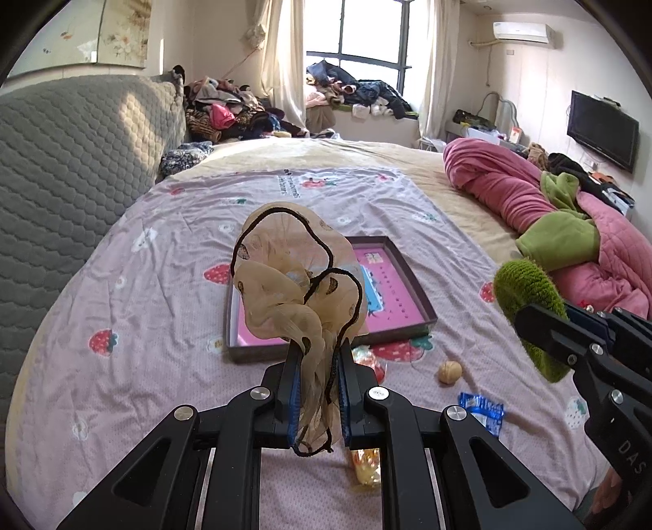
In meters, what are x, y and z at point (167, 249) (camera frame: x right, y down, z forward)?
(-0.339, -0.066, 0.476)

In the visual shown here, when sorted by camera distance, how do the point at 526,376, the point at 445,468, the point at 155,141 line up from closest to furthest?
the point at 445,468 < the point at 526,376 < the point at 155,141

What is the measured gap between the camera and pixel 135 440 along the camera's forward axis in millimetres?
193

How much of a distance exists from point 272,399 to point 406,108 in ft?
10.88

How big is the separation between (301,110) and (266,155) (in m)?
1.40

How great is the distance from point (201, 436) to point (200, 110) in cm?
195.3

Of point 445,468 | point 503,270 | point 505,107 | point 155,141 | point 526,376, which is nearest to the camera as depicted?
point 445,468

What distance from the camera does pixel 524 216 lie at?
1.894 feet

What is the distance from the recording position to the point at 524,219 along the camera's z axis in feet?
1.90

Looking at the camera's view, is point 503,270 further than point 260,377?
No

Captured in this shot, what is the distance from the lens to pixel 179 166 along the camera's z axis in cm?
96.1

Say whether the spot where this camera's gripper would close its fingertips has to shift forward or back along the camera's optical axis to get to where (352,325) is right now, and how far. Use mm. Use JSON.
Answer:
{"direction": "back", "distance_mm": 22}

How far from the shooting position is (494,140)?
6.202 feet

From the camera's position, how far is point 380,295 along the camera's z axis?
417 mm

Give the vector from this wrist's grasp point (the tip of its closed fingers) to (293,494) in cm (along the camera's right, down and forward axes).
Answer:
(-2.9, 18.2, 5.4)

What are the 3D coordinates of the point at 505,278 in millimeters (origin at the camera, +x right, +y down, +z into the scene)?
(98, -1, 109)

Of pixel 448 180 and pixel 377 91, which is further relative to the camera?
pixel 377 91

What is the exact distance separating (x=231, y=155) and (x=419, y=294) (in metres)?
1.15

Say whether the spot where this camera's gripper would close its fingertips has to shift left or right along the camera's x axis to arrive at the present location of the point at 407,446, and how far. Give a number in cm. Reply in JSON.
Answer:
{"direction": "right", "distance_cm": 2.3}

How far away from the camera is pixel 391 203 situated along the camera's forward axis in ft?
2.23

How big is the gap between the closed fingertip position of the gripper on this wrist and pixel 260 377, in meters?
0.20

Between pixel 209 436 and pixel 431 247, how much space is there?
564mm

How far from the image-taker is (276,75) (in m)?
1.79

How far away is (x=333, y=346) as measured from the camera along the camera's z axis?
105 millimetres

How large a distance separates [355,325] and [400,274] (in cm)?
36.9

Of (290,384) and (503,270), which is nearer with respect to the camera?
(290,384)

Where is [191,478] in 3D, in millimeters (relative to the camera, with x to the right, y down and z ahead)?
(-37, 57, 48)
